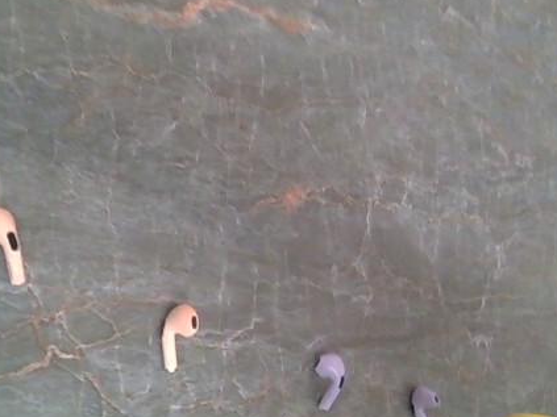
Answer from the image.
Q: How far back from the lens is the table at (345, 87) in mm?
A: 330
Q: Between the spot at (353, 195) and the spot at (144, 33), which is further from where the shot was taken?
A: spot at (353, 195)
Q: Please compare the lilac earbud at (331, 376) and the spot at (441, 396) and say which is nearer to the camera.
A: lilac earbud at (331, 376)
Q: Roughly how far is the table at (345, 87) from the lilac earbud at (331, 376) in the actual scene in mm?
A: 175
